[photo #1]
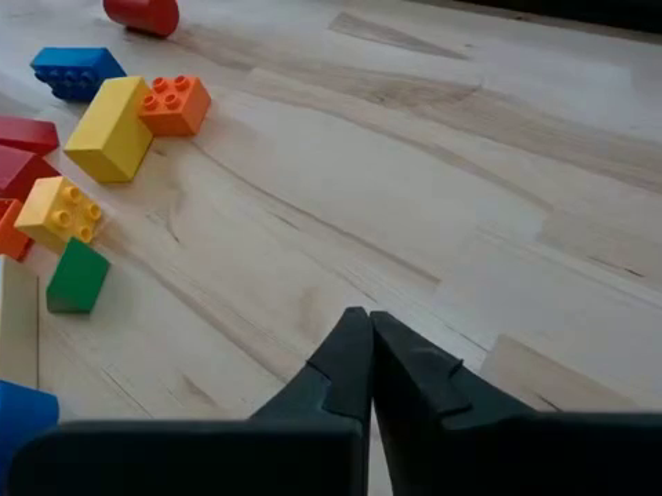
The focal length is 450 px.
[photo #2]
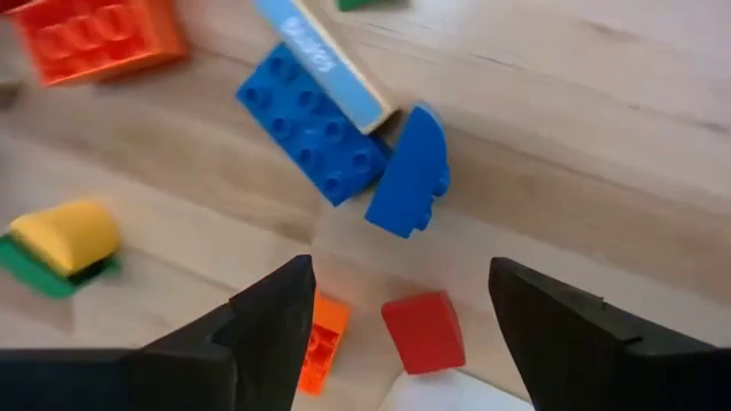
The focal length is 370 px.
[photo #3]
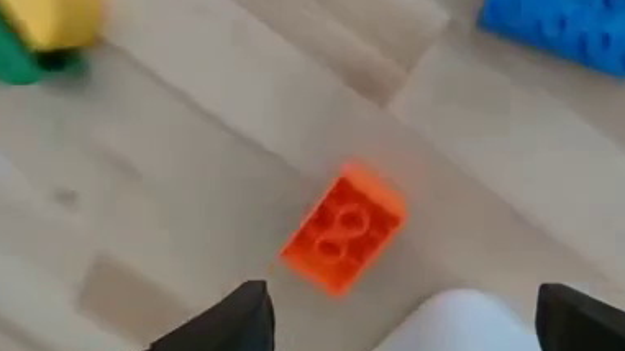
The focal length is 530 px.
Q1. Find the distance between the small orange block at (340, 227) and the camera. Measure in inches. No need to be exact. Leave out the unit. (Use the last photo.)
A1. 8

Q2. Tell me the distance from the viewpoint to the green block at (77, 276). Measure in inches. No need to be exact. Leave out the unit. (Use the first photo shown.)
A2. 9

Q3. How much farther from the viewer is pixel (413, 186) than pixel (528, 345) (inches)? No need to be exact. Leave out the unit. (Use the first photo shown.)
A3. 2

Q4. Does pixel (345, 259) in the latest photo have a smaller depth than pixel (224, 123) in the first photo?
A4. Yes

